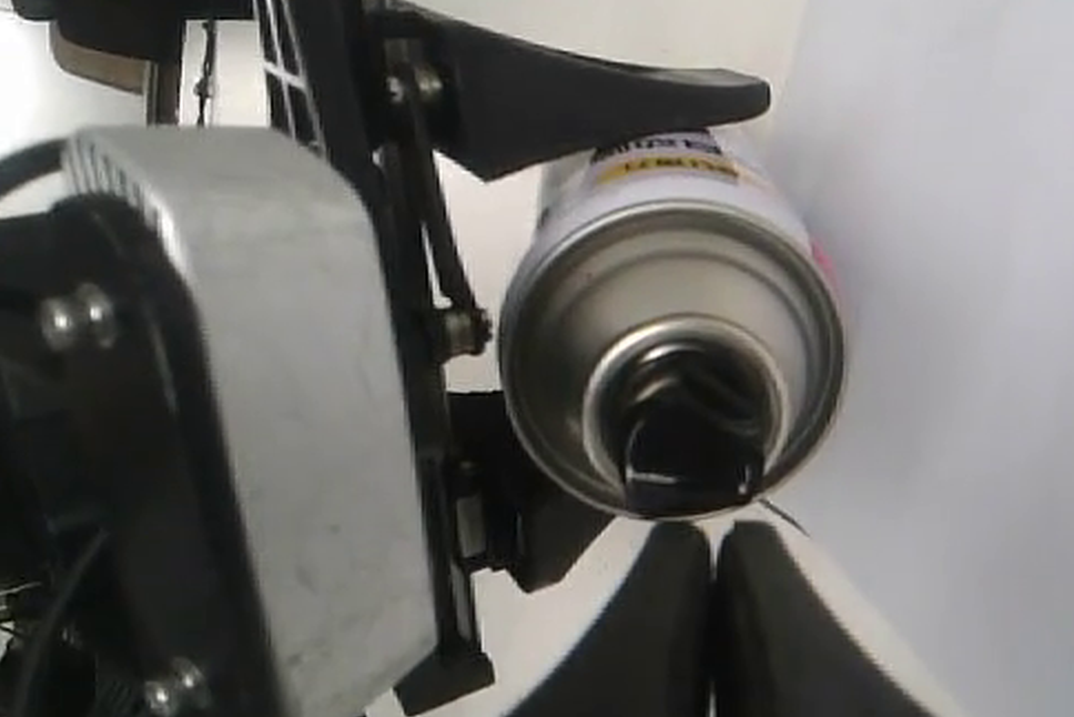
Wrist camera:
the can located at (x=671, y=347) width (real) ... 0.051 m
